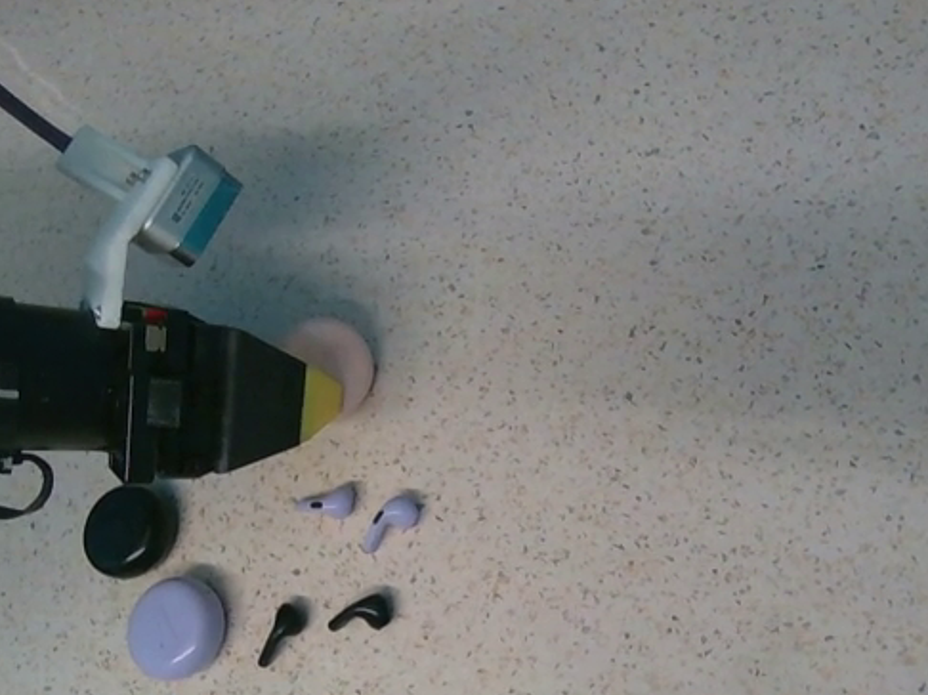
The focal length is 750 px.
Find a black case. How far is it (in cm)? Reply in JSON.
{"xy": [130, 529], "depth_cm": 37.5}
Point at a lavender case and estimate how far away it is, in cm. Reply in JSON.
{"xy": [178, 627], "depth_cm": 35.4}
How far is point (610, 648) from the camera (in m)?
0.32
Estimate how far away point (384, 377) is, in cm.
38.0
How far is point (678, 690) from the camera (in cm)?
30.3
